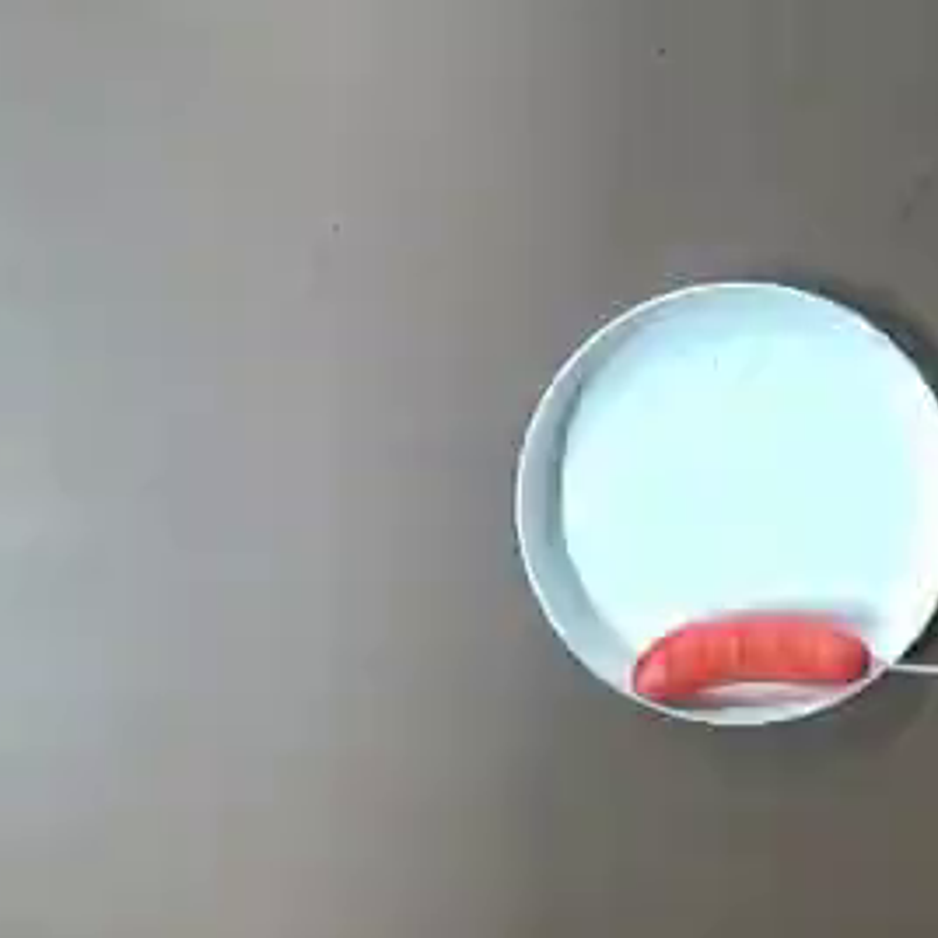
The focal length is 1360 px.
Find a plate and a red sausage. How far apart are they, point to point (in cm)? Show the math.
Plate: at (740, 453), depth ≈ 57.1 cm
Red sausage: at (708, 656), depth ≈ 55.8 cm
Gap across the image ≈ 8.5 cm
Depth gap = 57.1 − 55.8 = 1.3 cm
Total distance = √(gap across the image² + depth gap²) = √(8.5² + 1.3²) = 8.6 cm
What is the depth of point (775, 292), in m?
0.54
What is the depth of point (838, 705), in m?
0.59
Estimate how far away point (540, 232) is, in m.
0.57
